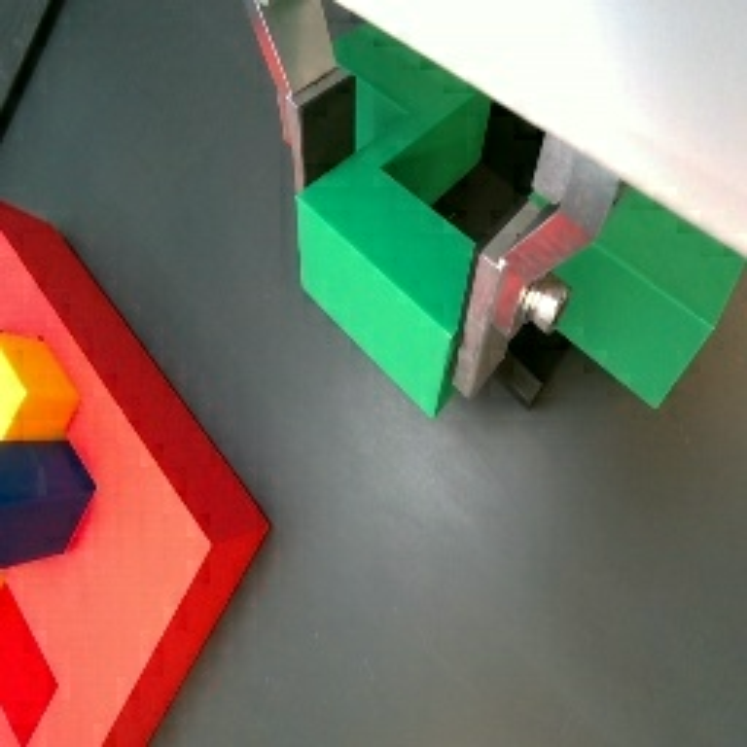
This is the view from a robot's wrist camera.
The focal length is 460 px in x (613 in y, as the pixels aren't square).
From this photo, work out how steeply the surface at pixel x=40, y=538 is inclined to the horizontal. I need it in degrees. 89
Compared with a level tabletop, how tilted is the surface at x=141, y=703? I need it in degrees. 89
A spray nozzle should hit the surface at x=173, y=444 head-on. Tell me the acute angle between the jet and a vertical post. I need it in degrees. 89
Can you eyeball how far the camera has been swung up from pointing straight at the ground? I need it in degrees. 19
